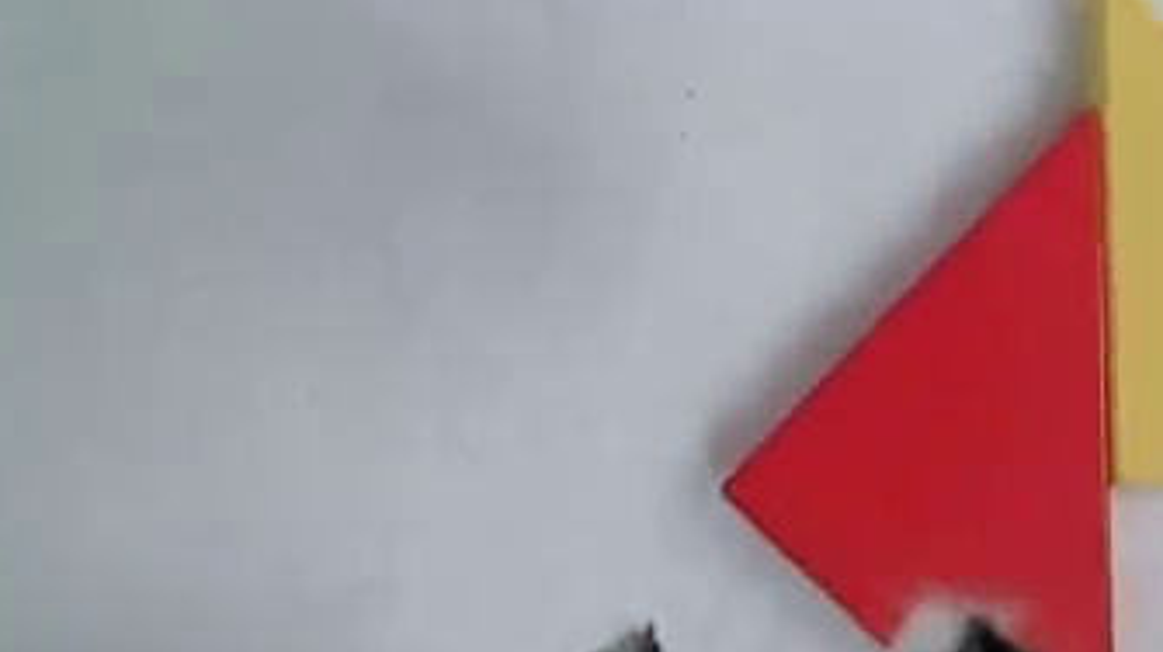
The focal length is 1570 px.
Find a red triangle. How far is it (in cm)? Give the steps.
Pixel: (946, 462)
Endpoints: (788, 416), (1100, 410)
Span in the image = √((1100 - 788)² + (416 - 410)²) = 312 px
Physical span ≈ 3.7 cm
Depth = focal length · physical span / span in the image = 1570 · 3.7 / 312 = 18.6 cm
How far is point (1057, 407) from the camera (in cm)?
18.8
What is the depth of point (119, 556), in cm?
19.6
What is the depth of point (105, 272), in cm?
19.4
